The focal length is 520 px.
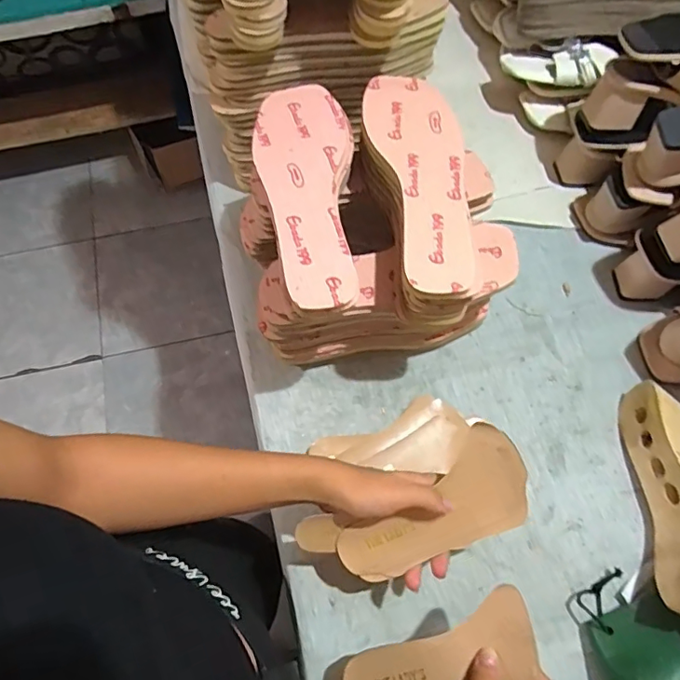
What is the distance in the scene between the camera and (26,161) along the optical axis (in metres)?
1.604

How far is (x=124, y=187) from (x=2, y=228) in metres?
0.405

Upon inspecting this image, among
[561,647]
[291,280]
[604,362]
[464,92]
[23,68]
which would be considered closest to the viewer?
[291,280]

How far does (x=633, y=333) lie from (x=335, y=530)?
43.4 cm

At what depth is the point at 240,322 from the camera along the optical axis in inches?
23.86

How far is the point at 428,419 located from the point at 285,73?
39.2cm

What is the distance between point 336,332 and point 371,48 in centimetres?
28.9

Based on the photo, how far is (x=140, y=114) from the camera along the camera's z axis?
4.886 ft

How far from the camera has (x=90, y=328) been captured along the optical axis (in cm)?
143.6

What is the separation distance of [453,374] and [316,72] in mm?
356

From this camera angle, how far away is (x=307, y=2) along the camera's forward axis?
1.931 ft

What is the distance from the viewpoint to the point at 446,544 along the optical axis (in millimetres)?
424

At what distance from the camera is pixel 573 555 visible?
0.509 meters

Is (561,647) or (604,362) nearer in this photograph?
(561,647)

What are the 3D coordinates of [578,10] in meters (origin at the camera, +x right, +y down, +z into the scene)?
(0.303, -0.419, 0.701)

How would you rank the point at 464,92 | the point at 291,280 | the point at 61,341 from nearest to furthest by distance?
the point at 291,280 → the point at 464,92 → the point at 61,341

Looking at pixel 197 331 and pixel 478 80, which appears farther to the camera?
pixel 197 331

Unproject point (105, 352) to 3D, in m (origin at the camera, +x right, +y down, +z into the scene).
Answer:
(-0.652, 0.036, 1.416)

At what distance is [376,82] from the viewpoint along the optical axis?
522 mm

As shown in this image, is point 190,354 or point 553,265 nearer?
point 553,265

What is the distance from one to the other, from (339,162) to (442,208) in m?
0.100

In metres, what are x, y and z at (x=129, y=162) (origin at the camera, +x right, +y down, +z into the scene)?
(-0.664, -0.556, 1.635)

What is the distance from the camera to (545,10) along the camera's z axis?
703 millimetres
